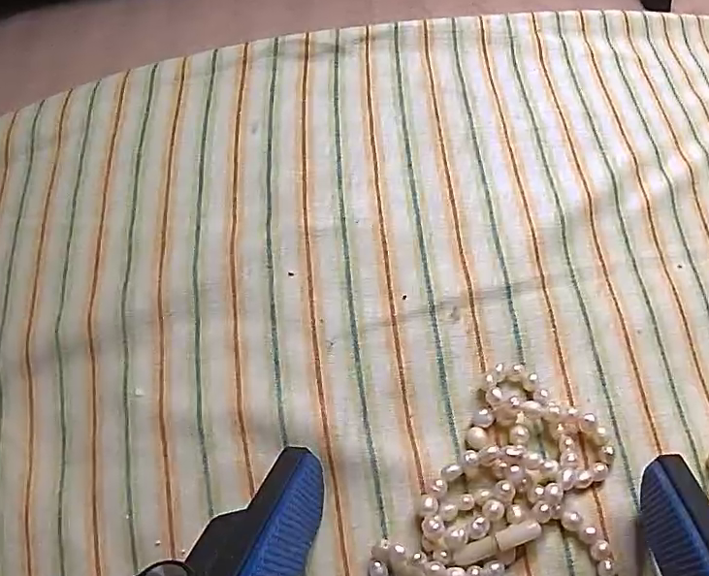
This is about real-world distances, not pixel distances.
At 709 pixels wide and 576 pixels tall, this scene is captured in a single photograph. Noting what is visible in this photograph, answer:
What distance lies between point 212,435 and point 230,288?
1.39 inches

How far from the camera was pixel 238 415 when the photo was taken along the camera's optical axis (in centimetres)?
12.8

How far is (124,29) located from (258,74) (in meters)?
0.064

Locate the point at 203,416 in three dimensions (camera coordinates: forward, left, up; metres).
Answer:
(0.127, 0.034, -0.028)

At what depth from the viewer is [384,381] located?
0.131 m

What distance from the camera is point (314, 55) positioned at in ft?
0.580

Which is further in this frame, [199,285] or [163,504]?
[199,285]

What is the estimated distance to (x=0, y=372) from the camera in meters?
0.131

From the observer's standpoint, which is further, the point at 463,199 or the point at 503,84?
the point at 503,84

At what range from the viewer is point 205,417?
12.7cm

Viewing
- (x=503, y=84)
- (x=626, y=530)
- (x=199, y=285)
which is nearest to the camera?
(x=626, y=530)

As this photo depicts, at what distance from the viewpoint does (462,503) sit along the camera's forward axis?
11.7cm

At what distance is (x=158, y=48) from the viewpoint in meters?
0.185

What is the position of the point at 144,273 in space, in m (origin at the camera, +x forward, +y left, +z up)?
(0.143, 0.053, 0.004)

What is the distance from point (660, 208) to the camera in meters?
0.152

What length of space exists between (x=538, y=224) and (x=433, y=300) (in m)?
0.036

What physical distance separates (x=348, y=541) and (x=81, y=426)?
0.066 metres
